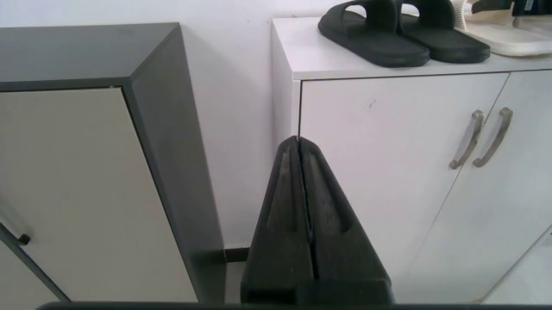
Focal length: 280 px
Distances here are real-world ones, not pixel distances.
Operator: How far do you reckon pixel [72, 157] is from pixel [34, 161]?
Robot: 4.8 centimeters
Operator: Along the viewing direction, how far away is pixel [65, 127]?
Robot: 34.3 centimeters
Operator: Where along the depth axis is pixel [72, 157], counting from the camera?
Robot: 37.0 centimeters
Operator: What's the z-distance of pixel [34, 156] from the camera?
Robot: 36.3 centimeters
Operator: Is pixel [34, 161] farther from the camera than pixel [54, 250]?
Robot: nope
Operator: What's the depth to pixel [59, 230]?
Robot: 45.1 centimeters
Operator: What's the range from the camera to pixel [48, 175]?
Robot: 38.3 centimeters
